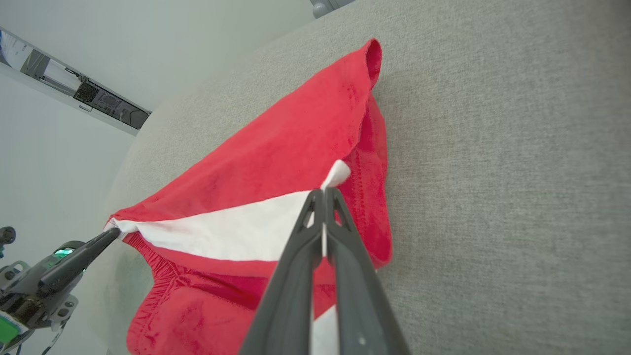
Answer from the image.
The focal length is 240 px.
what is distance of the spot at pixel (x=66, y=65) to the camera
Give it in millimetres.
About 919 mm.

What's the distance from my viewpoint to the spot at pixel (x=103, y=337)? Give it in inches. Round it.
About 13 in.

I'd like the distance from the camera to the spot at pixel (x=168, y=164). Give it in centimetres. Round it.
About 37 cm.

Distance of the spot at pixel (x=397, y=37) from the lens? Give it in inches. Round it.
About 8 in.

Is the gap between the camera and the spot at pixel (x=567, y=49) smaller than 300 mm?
Yep.

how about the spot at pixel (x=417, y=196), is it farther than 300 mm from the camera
Nope.

